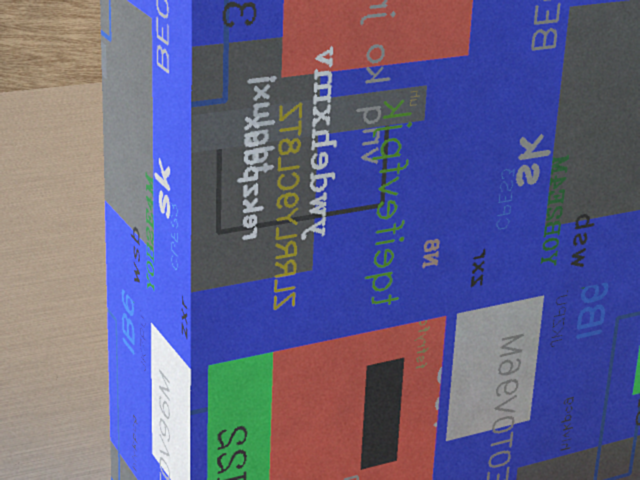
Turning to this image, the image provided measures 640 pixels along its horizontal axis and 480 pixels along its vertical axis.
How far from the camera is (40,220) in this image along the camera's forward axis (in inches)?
32.31

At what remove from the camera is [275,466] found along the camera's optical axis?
1.123ft

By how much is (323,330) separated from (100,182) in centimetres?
56.1

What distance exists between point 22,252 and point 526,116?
0.49 meters

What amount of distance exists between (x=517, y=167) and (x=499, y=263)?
0.03 meters

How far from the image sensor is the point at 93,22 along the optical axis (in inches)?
114.85

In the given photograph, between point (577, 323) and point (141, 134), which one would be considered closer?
point (141, 134)

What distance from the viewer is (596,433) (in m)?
0.39

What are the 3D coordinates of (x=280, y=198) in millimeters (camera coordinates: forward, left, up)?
(314, 9, 9)

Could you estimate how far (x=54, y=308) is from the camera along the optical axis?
2.374ft

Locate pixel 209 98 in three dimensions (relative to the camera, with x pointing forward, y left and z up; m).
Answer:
(0.296, 0.023, 0.029)

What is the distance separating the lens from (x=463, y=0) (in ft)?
1.03

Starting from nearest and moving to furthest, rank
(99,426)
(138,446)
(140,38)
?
(140,38), (138,446), (99,426)

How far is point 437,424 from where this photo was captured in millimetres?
361

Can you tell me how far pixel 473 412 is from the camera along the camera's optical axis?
0.36 metres

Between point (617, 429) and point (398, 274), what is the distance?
0.09 metres

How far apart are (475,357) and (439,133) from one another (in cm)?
6.3

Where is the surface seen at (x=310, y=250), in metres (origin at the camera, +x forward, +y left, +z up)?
(0.323, 0.002, -0.002)

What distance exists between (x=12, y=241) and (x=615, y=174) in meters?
0.50

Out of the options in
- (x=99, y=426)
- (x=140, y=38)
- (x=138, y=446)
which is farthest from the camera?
(x=99, y=426)

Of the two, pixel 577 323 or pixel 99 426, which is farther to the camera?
pixel 99 426

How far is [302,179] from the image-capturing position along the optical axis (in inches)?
12.38

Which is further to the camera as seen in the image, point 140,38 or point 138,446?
point 138,446
